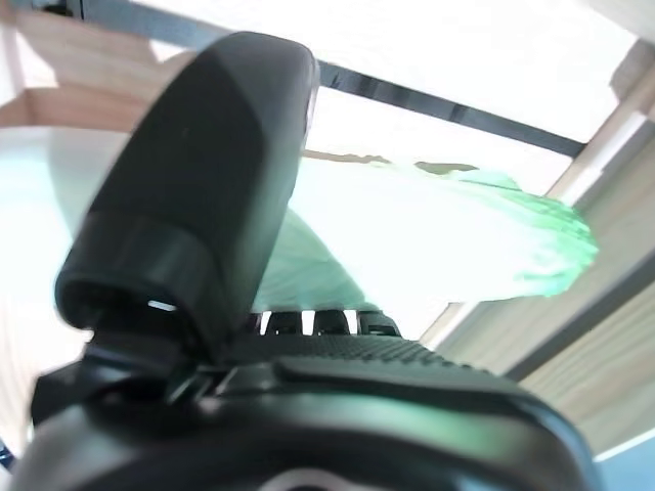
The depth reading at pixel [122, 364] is 0.050 m.
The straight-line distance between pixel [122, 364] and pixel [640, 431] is 0.284 m.
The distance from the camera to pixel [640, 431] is 0.181 m.
